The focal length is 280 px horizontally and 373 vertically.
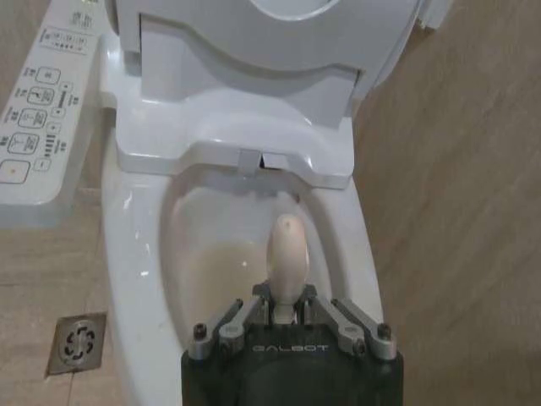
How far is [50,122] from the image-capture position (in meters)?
0.282

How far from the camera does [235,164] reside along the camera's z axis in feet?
1.459

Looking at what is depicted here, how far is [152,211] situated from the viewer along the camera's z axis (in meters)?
0.355

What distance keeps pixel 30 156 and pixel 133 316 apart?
15.0 cm

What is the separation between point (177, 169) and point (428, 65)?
2.109ft

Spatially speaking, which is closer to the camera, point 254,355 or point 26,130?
point 254,355

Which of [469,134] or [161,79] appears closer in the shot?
[161,79]

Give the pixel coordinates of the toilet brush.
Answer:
[286,254]

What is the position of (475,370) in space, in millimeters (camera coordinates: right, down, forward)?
(422, 259, 570)

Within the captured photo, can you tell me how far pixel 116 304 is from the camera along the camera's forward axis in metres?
0.285

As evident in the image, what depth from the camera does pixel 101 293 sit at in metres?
0.702

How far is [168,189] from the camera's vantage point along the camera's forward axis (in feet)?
1.281

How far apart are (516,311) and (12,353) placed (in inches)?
40.43

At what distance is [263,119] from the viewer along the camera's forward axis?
0.444m

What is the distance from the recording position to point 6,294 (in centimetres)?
64.7

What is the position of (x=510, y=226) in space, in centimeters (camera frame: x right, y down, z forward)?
(45.0, 2.9, 51.9)

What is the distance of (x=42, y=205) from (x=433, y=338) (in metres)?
0.766

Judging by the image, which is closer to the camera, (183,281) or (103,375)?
(183,281)
